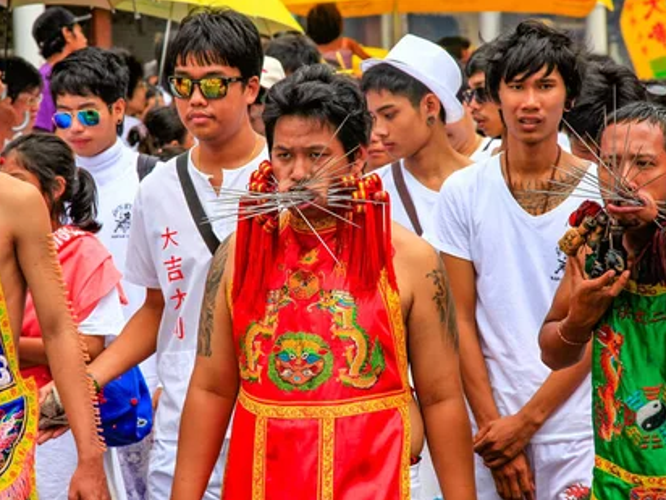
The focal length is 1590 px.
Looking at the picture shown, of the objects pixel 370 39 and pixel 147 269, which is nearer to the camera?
pixel 147 269

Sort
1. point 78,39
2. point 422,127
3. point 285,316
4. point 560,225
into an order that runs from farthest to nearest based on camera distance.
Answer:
point 78,39
point 422,127
point 560,225
point 285,316

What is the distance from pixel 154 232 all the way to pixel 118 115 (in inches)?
79.2

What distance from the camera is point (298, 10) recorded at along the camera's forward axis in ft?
45.6

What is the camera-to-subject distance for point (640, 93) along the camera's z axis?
629 cm

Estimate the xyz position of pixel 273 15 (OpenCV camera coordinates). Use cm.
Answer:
(-39, -155, 1047)

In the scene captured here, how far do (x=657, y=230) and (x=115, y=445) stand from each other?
241cm

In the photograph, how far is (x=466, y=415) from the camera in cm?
448

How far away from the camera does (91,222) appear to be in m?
6.20

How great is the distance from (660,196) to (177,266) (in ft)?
6.21

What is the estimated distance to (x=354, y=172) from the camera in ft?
14.6

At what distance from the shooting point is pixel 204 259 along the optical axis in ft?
18.6

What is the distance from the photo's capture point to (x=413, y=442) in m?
5.24

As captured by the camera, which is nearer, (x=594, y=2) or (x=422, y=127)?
(x=422, y=127)

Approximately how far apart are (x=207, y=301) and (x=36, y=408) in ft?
2.14

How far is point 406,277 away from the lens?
4408 mm

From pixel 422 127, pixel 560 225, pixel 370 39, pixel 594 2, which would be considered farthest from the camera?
pixel 370 39

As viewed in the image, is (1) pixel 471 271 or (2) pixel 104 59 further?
(2) pixel 104 59

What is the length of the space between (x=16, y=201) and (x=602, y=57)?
2.82 m

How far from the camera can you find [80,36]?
1029 centimetres

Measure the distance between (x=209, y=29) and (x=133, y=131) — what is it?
4.44 meters

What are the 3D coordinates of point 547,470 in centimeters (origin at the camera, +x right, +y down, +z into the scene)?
(76, 78, 565)

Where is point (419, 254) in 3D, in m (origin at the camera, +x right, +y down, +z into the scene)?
(0.24, 0.01, 4.45)
